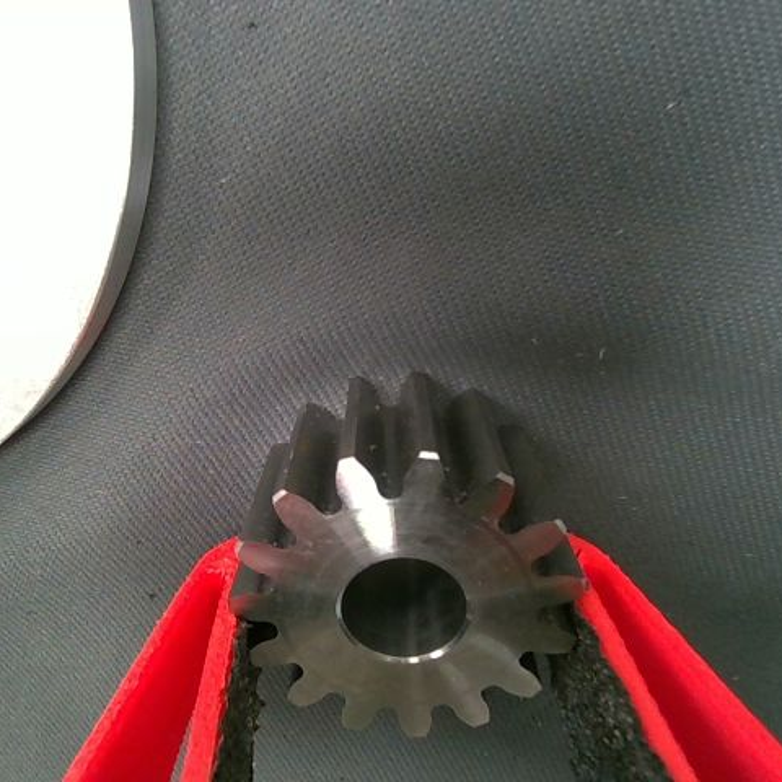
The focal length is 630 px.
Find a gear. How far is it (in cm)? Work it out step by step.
Position in the image: (391, 582)
Opposite edges: (300, 417), (487, 723)
Size in the image = √((487 − 300)² + (723 − 417)²) = 359 px
True size ≈ 4.8 cm
Depth = focal length × true size / size in the image = 630 × 4.8 / 359 = 8.4 cm
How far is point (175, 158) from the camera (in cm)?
7.8
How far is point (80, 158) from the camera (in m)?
0.07
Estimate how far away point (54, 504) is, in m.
0.10
